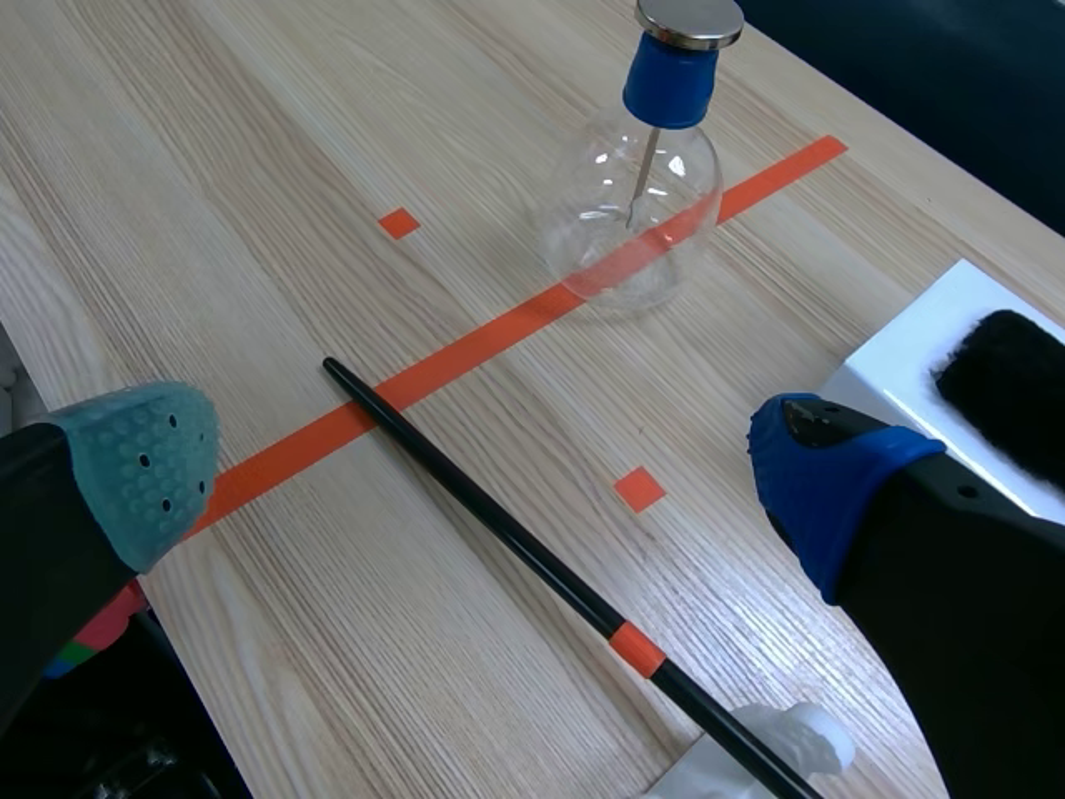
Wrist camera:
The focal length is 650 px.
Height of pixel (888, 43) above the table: 16 millimeters
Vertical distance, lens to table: 295 millimeters
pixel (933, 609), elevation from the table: 223 millimeters
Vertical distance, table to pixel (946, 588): 226 millimeters
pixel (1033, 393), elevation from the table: 82 millimeters
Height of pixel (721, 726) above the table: 36 millimeters
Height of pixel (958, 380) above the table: 79 millimeters
